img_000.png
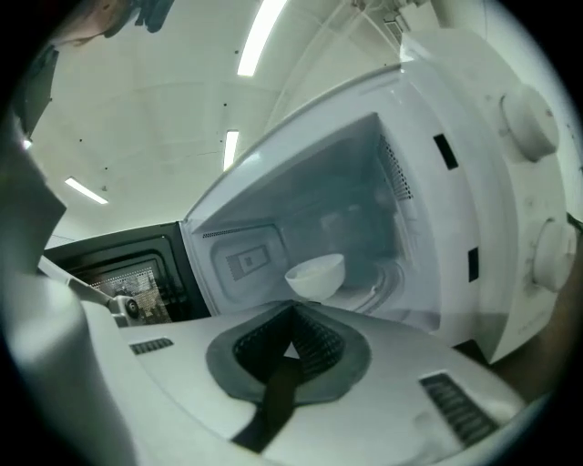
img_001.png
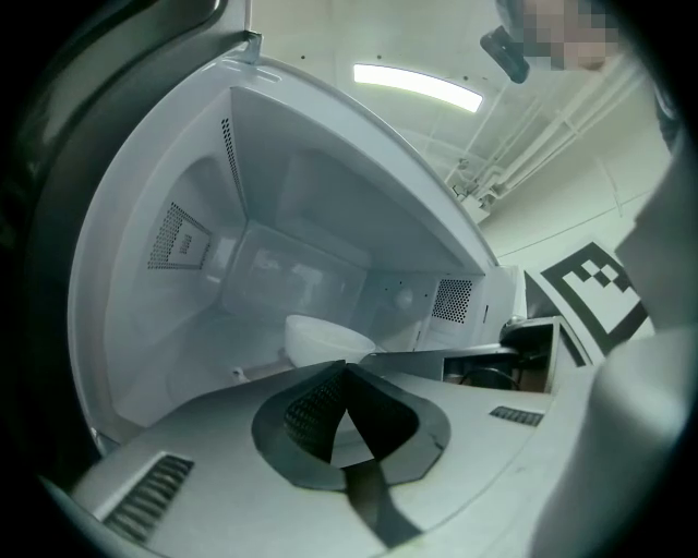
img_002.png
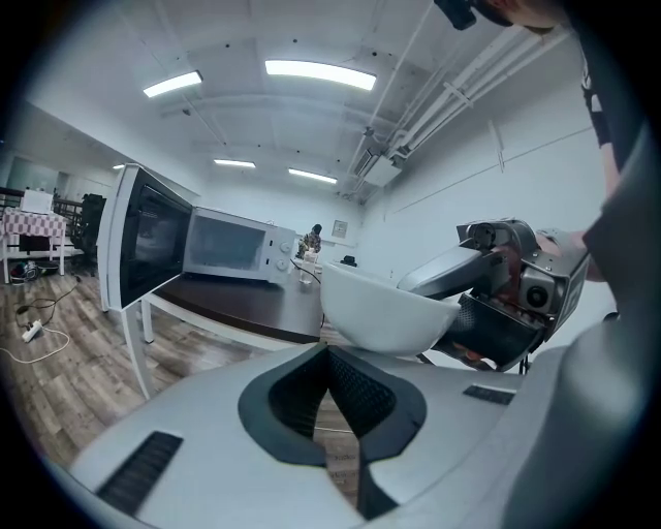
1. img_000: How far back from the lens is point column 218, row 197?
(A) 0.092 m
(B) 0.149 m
(B) 0.149 m
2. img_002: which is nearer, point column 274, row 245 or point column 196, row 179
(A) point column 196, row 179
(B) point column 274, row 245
(B) point column 274, row 245
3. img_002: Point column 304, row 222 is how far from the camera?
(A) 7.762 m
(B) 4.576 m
(B) 4.576 m
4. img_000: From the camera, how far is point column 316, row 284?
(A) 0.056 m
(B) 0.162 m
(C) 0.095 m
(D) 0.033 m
(B) 0.162 m
